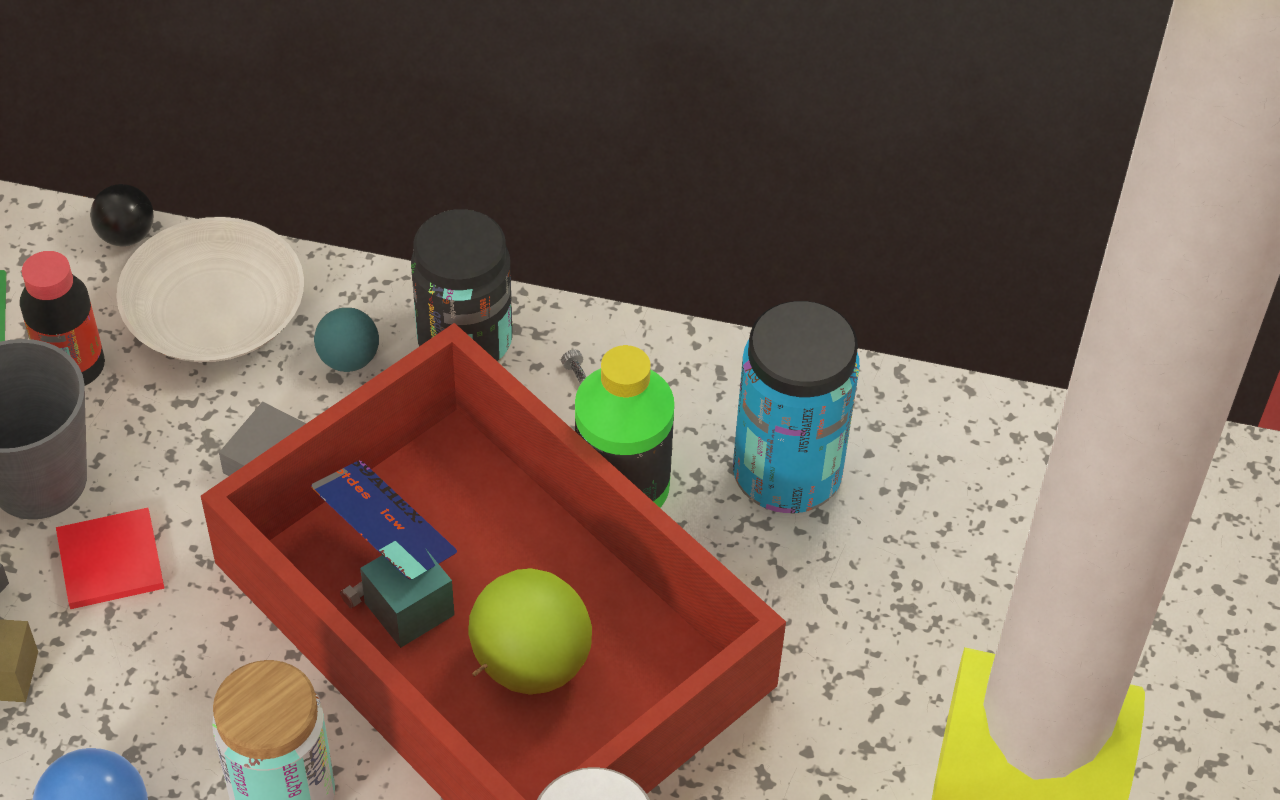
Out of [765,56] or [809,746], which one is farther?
[765,56]

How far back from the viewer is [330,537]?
4.959 feet

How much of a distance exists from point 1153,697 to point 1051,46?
485 mm

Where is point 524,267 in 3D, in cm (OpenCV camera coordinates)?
(-9.7, -11.2, 201.3)

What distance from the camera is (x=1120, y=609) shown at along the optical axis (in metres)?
1.052

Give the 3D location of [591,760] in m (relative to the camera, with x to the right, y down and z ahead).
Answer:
(-0.027, 0.202, 1.340)

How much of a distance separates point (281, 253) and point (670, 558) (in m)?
0.374

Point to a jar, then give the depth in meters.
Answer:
[795, 406], 1.437 meters

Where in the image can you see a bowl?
[210,289]

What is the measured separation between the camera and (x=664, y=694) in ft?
4.753

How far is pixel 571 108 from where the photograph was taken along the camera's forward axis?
1846 millimetres

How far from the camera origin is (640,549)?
1.472 meters

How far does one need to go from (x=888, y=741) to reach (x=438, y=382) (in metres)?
0.367

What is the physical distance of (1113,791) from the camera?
46.05 inches

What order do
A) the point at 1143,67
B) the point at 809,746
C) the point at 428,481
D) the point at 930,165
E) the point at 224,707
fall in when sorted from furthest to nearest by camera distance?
the point at 930,165
the point at 1143,67
the point at 428,481
the point at 809,746
the point at 224,707

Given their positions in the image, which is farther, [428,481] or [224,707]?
[428,481]

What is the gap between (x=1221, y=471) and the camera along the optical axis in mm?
1562

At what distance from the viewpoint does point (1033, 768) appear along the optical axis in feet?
3.833

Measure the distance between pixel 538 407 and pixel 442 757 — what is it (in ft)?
0.789
